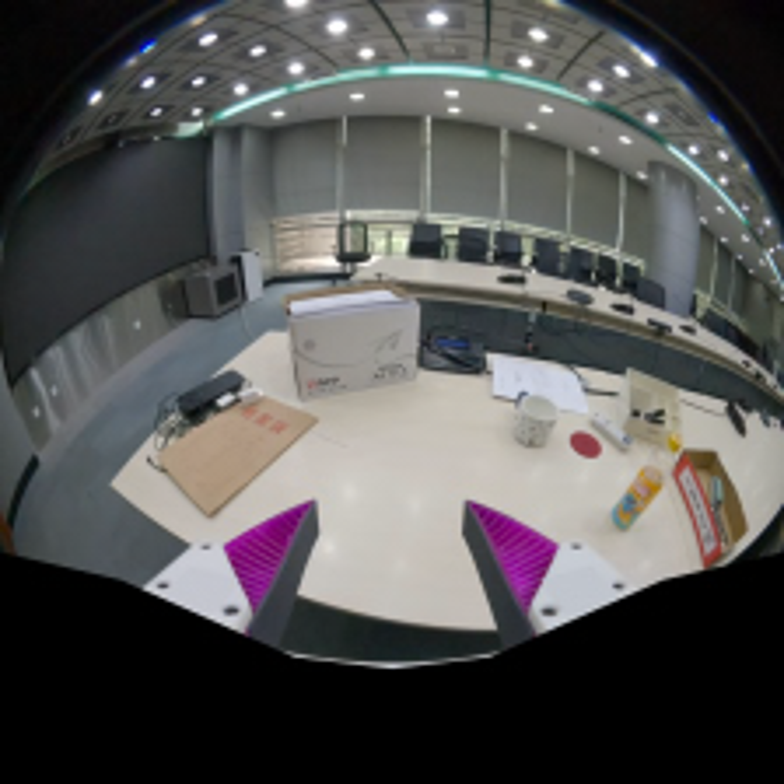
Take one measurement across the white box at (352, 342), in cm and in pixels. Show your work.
Real span ≈ 31.9 cm
Edge pixels: (290, 350), (419, 335)
Apparent span = √((419 - 290)² + (350 - 335)²) = 130 px
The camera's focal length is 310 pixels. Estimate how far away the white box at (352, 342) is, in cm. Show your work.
Distance = focal length · real span / apparent span = 310 · 31.9 / 130 = 76.1 cm
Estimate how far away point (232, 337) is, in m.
3.007
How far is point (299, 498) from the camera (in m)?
0.514
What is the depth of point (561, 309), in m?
1.758
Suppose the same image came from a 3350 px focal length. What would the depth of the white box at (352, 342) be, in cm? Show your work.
Distance = focal length · real span / apparent span = 3350 · 31.9 / 130 = 822.0 cm
